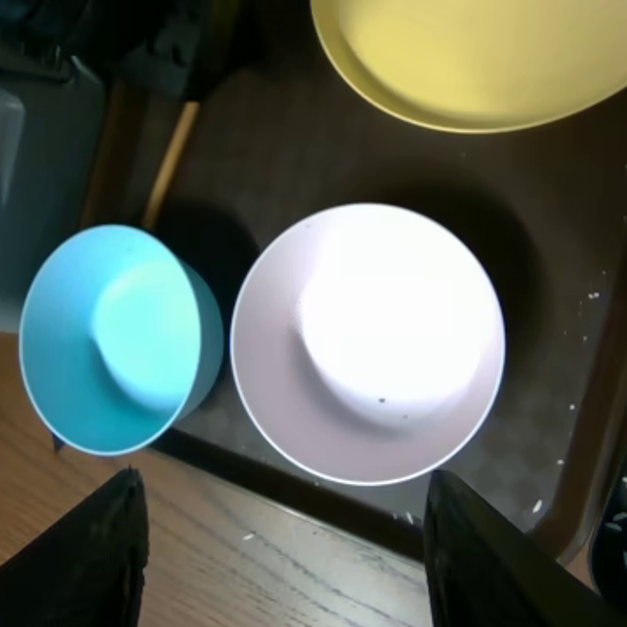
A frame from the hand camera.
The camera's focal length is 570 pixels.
1. From the camera, how far is the blue bowl at pixel (119, 316)?
Approximately 347 millimeters.
2. From the camera, how far is the white bowl at pixel (366, 333)?
Approximately 283 millimeters.
3. From the camera, how far is the brown tray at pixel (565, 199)?
Approximately 255 millimeters.
4. Find the gripper displacement, left-right and up-down in the camera view, that aligns it with the brown tray.
Right 128 millimeters, up 11 millimeters.
5. Looking at the gripper, is the white bowl at pixel (366, 333) off to its left or its right?
Right.
